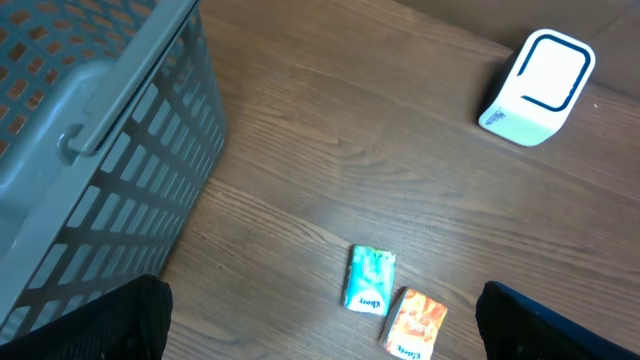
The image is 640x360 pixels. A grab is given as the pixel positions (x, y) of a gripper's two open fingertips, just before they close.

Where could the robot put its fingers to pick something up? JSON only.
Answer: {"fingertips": [[339, 273], [396, 284]]}

